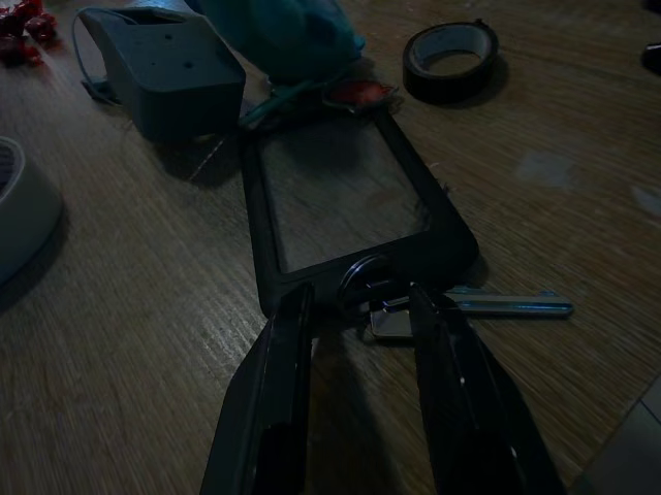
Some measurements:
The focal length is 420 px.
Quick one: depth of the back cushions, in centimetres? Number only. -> No back cushions in this image.
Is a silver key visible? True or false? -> True.
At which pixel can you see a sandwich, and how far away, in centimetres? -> Not visible.
